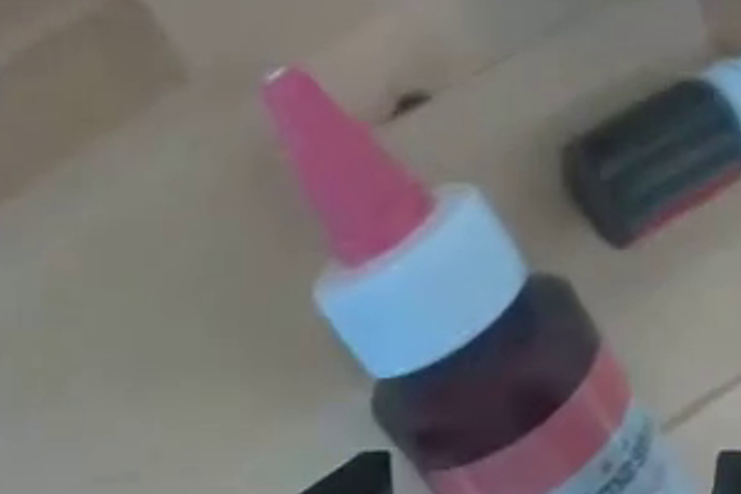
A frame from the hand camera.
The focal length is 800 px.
Prompt: Turning the image 90 degrees clockwise, in which half would the pink-tipped bottle @ x=517, y=423 land, bottom or top?
Response: Bottom.

Prompt: If someone claimed the pink-tipped bottle @ x=517, y=423 is larger than the pink cap @ x=369, y=198, would they be in error?
Response: No.

Prompt: If the robot grabbed the pink cap @ x=369, y=198 when it meant to grab the pink-tipped bottle @ x=517, y=423, did it err to the left or right?
Response: Left.

Prompt: If you read the image row by row starting at the bottom edge, which of the pink-tipped bottle @ x=517, y=423 or the pink cap @ x=369, y=198 comes up first?
Response: The pink-tipped bottle.

